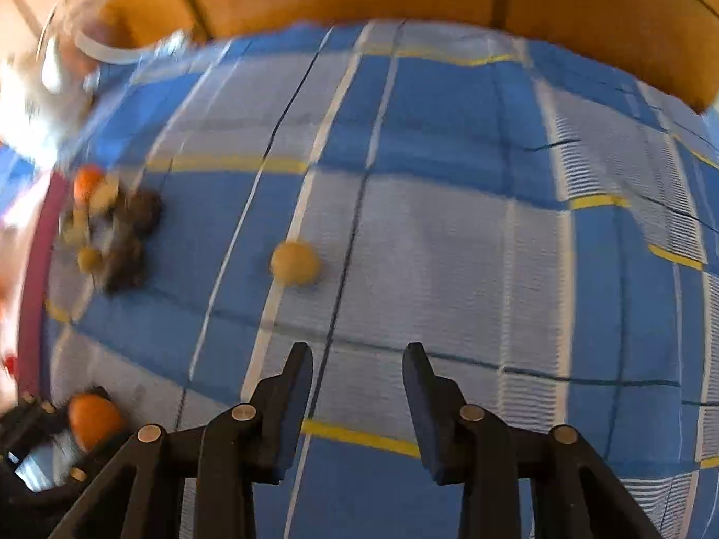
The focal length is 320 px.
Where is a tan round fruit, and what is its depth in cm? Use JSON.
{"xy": [295, 262], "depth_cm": 16.5}
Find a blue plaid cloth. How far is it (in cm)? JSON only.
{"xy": [501, 201], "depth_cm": 18.3}
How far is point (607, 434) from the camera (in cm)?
11.6
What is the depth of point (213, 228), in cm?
20.2
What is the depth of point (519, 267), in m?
0.166
